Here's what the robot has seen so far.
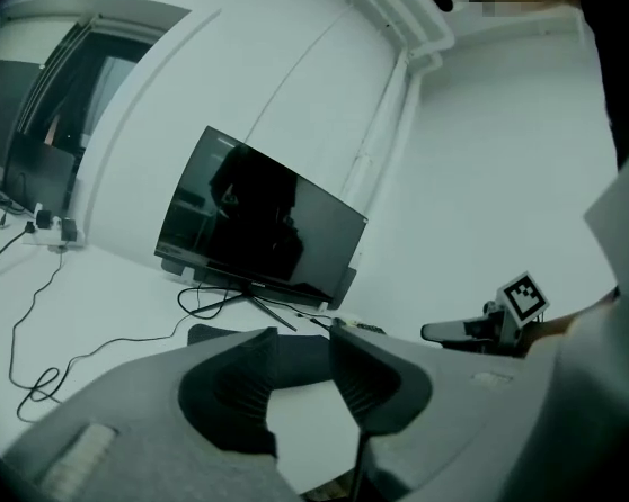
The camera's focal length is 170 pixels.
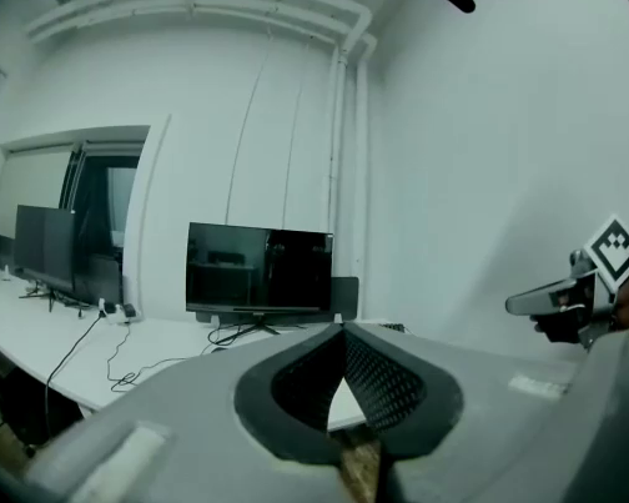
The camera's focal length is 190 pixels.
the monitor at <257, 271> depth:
793mm.
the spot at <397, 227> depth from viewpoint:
1099mm.
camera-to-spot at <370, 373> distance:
82mm.
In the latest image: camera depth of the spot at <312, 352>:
82mm.
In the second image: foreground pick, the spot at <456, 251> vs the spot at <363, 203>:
The spot at <456, 251>.
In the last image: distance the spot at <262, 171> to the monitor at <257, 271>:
578mm.
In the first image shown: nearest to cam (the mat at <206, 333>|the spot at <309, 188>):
The mat at <206, 333>.
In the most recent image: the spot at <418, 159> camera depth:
905mm.
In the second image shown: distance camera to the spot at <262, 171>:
1011mm.
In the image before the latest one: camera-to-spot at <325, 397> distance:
327mm.
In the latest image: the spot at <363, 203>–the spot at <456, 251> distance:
578mm.
